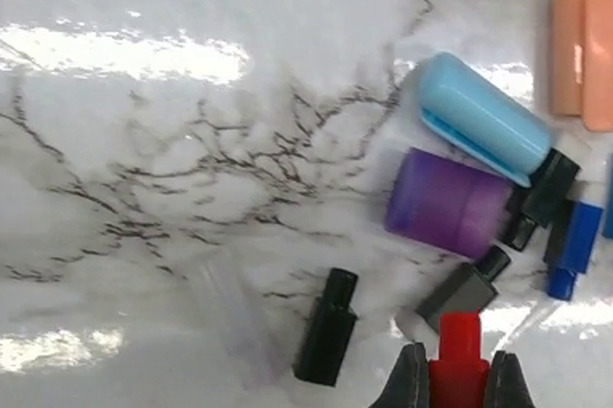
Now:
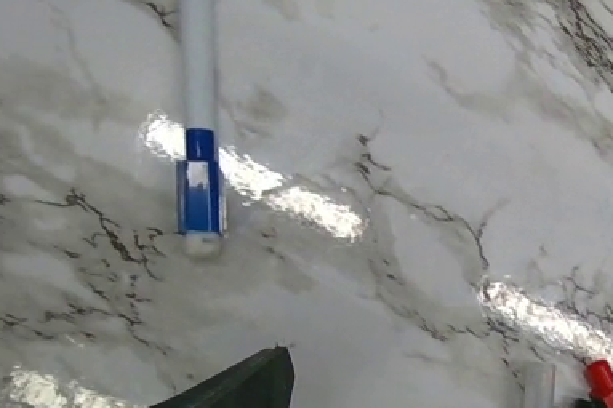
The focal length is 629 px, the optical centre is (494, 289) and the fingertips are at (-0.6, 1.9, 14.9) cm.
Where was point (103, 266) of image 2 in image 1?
out of view
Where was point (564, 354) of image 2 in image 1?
[244, 224]
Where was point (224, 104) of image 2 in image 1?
out of view
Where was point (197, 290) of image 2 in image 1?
out of view
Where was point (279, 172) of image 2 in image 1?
out of view
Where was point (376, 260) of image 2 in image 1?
out of view
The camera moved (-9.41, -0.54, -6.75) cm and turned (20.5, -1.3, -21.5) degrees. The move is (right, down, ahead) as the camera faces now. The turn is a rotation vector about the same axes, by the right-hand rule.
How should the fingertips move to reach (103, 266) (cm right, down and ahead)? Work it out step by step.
Same point in image 1: out of view, so can't triangulate
Depth by eye: about 19.6 cm
Right of the camera = (x - centre x) * depth / focal length = (103 - 494) * 19.6 / 629 = -12.2 cm
Down from the camera = (y - centre y) * depth / focal length = (266 - 289) * 19.6 / 629 = -0.7 cm
From the fingertips = (right, down, depth) - fingertips = (-12.2, -0.7, 19.6) - (-0.6, 1.9, 14.9) = (-11.6, -2.6, 4.7) cm
Would the fingertips close on that exact spot? no
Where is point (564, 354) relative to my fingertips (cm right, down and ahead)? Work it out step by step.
Same point in image 1: (244, 224)
Lens distortion: small
With the camera's turn undone = (244, 224) rotated by (-20.5, 1.3, 21.5) degrees = (259, 361)
Disparity in x = 259 - 564 = -305 px
Pixels from centre = 259 - 494 = -235 px
Depth = (focal length * move right - pixels from centre * move ahead) / disparity = (629 * (-9.41) - (-235) * (-6.75)) / (-305) = (-5918.89 - 1586.25) / (-305) = -7505.14 / (-305) = 24.6 cm
Right of the camera = (x - centre x) * depth / focal length = (564 - 494) * 24.6 / 629 = 2.7 cm
Down from the camera = (y - centre y) * depth / focal length = (354 - 289) * 24.6 / 629 = 2.5 cm
From the fingertips = (right, down, depth) - fingertips = (2.7, 2.5, 24.6) - (-0.6, 1.9, 14.9) = (3.3, 0.6, 9.7) cm
Would the fingertips close on that exact spot? no
